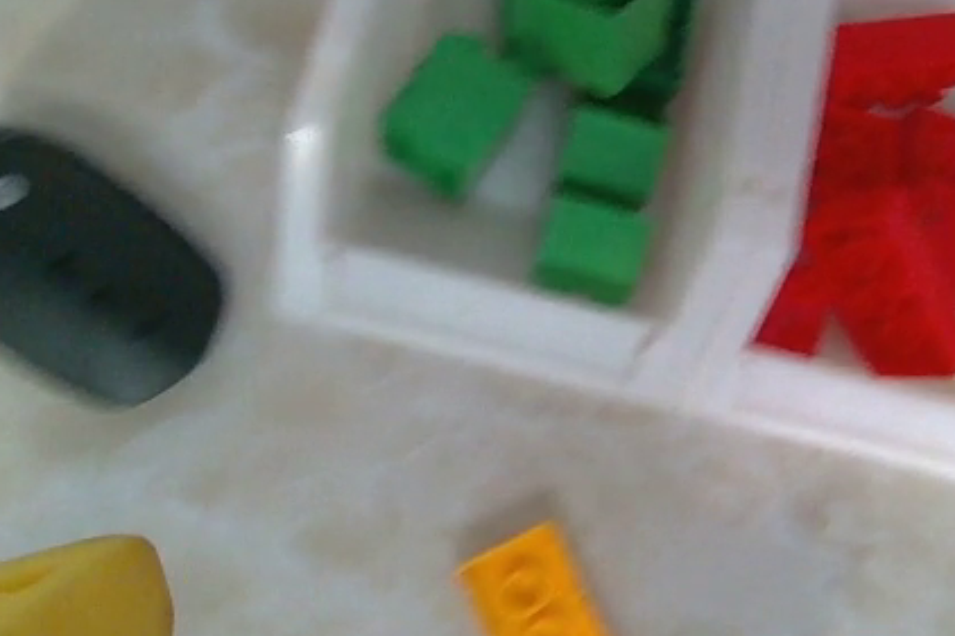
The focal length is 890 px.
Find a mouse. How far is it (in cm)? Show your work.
Position in the image: (64, 265)
Endpoints: (1, 344), (120, 184)
Size in pixels = sqrt((120 - 1)^2 + (344 - 184)^2) = 199 px
Real size: about 5.4 cm
Depth = focal length * real size / size in pixels = 890 * 5.4 / 199 = 24.2 cm
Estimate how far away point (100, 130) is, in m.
0.285
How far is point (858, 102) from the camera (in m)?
0.315
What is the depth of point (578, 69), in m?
0.281
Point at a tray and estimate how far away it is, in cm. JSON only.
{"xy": [487, 308], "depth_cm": 25.4}
